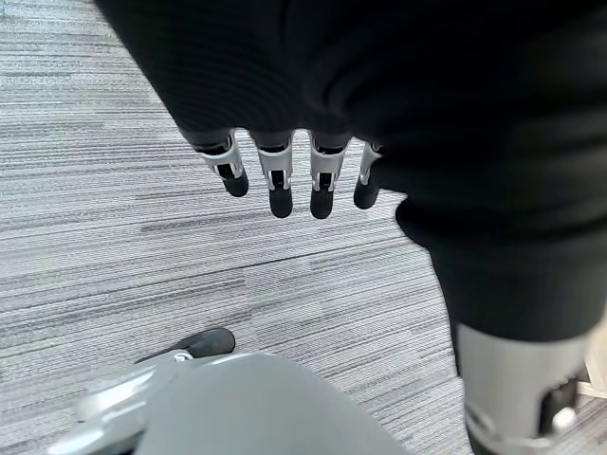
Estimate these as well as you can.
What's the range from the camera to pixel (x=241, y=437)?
11.1 cm.

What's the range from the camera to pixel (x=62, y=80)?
56.6 cm.

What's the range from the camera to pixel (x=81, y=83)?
57.5 cm.

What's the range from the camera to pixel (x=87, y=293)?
49.6 cm.

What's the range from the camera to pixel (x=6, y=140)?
50.4 cm.

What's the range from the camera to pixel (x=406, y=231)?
8.0 cm.

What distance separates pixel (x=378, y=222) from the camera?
63.6 cm.

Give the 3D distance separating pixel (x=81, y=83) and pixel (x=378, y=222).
65.2 cm.

